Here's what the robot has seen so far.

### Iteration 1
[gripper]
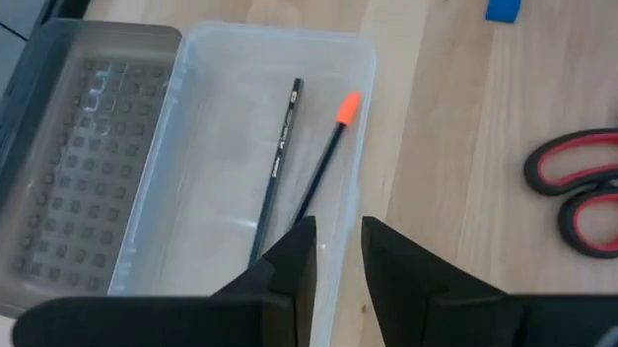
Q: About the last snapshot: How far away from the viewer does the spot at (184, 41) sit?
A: Approximately 21.5 cm

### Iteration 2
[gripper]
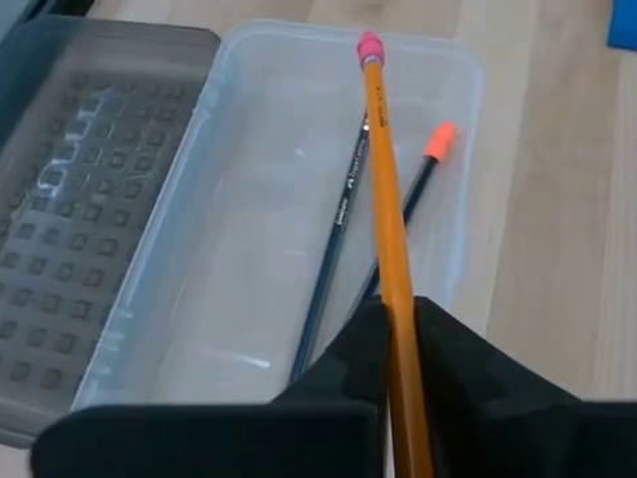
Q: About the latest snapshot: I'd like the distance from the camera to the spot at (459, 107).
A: Approximately 21.7 cm

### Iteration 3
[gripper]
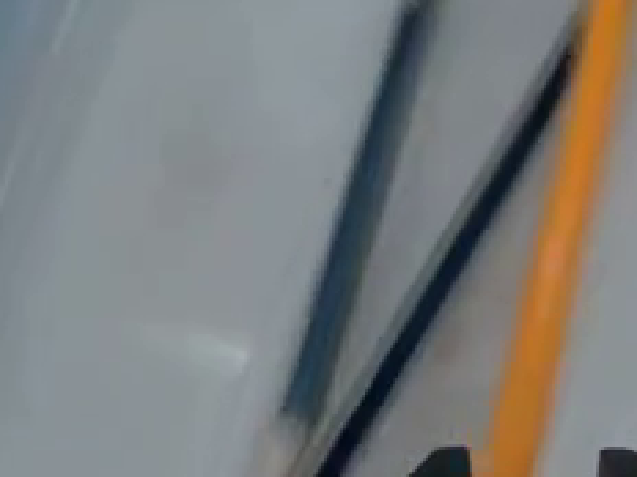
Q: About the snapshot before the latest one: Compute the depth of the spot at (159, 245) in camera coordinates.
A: Approximately 19.7 cm
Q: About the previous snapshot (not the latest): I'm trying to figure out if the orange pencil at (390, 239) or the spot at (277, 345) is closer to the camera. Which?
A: The orange pencil at (390, 239)

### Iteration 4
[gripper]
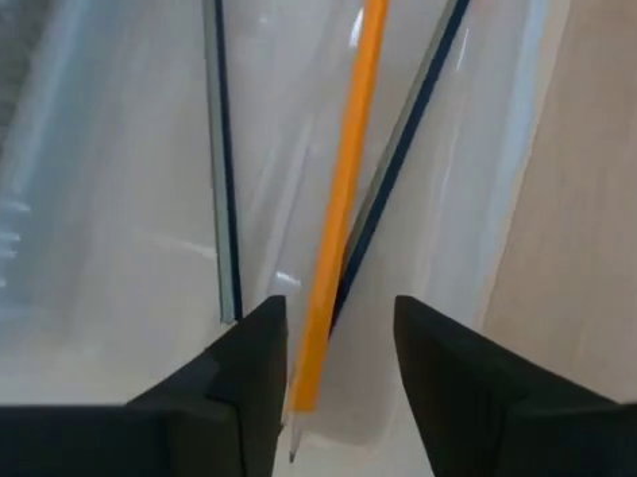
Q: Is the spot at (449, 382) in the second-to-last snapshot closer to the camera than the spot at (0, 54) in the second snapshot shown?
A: Yes
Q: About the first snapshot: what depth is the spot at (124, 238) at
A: Approximately 19.1 cm
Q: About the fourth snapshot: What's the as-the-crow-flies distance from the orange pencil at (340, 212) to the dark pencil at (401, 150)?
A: Approximately 3.4 cm
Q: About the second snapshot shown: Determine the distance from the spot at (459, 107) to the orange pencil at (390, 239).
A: Approximately 13.9 cm
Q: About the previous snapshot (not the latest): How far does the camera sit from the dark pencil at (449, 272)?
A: Approximately 16.2 cm
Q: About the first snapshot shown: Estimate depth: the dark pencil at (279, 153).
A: Approximately 22.3 cm
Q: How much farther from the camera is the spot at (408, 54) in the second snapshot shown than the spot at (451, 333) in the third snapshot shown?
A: 5.4 cm
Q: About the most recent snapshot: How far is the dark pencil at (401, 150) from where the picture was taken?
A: Approximately 14.8 cm
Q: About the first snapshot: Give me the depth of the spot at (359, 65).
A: Approximately 21.1 cm
